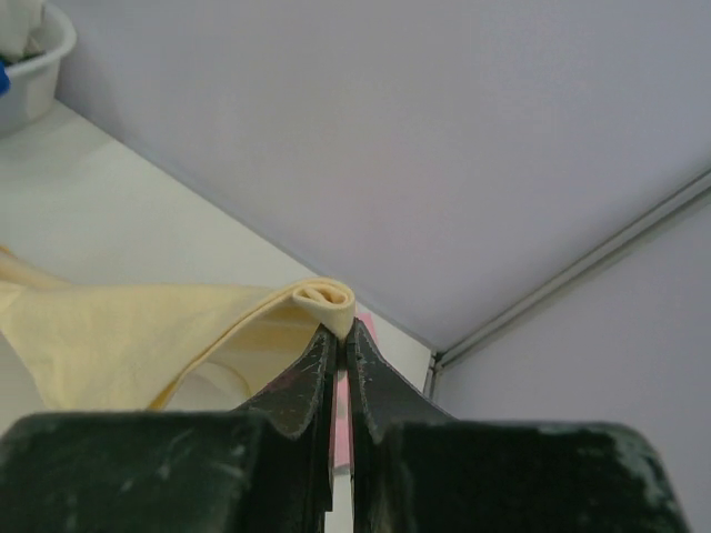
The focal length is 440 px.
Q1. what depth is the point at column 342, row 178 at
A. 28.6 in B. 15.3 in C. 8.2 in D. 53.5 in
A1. A. 28.6 in

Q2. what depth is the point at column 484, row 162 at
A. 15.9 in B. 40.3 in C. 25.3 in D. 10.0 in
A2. C. 25.3 in

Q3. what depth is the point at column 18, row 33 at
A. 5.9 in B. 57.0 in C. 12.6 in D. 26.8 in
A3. D. 26.8 in

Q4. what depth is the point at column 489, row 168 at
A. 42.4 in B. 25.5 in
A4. B. 25.5 in

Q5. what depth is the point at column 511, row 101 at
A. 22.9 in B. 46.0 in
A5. A. 22.9 in

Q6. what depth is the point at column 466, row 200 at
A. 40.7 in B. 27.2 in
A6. B. 27.2 in

